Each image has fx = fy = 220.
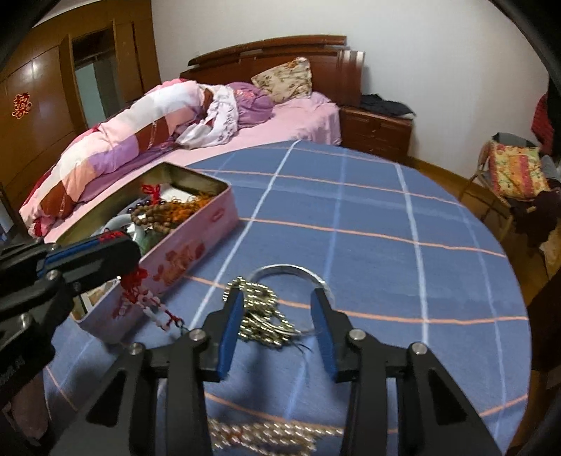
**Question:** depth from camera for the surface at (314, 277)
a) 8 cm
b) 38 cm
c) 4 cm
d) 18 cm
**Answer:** d

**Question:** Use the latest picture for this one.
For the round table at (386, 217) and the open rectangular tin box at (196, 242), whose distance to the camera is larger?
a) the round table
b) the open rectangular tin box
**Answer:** a

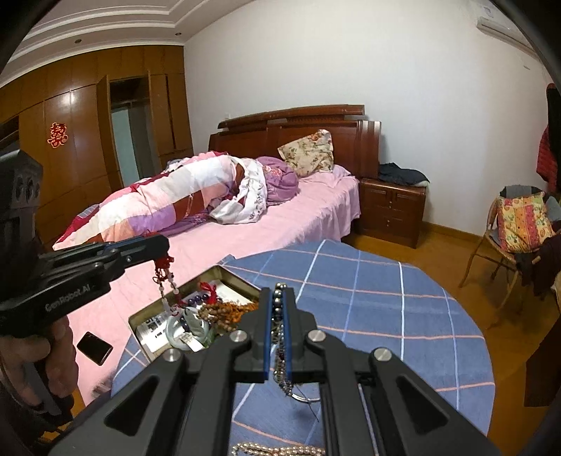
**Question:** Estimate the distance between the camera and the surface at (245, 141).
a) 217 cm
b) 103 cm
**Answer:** a

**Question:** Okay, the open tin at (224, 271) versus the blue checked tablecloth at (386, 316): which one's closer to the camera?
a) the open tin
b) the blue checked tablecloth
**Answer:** b

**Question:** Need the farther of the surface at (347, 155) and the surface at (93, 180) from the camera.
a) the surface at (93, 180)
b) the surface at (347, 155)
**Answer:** a

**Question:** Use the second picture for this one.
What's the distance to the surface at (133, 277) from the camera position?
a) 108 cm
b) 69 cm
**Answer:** b

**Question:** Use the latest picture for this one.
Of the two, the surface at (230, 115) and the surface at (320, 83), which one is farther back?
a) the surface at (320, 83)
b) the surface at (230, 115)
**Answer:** b

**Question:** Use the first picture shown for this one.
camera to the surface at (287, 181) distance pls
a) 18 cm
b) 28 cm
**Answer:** b

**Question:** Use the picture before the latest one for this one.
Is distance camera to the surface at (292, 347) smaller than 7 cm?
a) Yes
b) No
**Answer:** b

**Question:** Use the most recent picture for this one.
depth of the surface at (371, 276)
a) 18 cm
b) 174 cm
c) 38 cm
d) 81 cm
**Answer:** c

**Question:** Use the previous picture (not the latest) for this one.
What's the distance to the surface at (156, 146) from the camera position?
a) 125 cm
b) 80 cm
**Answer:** b

